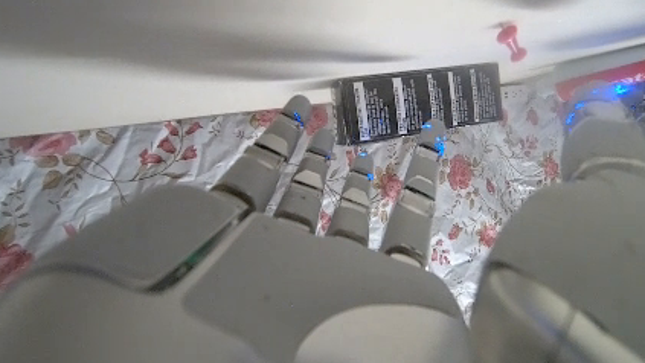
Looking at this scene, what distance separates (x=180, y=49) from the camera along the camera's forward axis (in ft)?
0.410

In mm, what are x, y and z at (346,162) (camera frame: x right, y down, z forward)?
(52, -35, 667)

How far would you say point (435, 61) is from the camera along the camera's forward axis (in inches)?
8.32

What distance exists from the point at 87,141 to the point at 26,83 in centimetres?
41.5

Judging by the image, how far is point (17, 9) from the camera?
3.29 inches

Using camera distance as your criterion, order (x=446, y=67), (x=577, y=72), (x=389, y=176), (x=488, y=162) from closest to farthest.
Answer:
(x=446, y=67) → (x=577, y=72) → (x=389, y=176) → (x=488, y=162)

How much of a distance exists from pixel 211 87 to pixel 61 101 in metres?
0.069

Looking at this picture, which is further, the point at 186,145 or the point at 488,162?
the point at 488,162

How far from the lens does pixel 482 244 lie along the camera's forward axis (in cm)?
81.3

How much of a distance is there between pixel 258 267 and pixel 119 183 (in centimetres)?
54.0

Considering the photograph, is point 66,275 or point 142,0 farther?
point 142,0

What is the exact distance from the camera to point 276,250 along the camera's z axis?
0.228 feet

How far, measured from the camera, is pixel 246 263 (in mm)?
66

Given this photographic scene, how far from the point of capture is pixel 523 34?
158 mm

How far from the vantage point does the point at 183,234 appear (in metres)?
0.069

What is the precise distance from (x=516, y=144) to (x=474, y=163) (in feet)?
0.749

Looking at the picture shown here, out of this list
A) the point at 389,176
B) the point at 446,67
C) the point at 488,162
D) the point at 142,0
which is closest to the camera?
the point at 142,0

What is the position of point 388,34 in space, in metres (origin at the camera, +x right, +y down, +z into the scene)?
(0.027, -0.055, 0.132)

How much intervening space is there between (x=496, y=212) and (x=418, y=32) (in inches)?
32.80

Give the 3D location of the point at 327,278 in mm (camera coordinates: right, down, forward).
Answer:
(1, 17, 65)

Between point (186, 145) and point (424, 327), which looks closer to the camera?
point (424, 327)

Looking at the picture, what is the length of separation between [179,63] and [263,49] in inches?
1.36

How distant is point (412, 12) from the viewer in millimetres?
110
